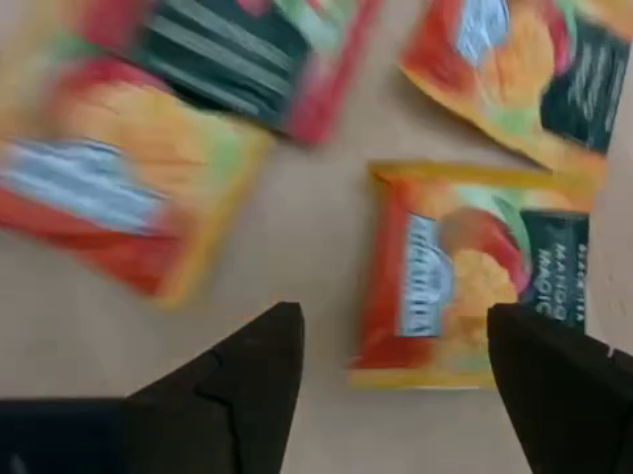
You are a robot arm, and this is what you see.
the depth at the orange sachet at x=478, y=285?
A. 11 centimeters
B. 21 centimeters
A
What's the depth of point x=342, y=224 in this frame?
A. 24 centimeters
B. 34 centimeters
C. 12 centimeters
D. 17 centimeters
C
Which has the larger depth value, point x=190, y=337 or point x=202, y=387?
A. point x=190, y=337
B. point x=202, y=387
A
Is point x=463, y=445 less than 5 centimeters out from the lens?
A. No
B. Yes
A
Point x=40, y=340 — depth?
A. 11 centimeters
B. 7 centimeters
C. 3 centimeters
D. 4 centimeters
A
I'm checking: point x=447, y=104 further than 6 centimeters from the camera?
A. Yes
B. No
A
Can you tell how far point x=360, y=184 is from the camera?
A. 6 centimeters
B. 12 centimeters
B
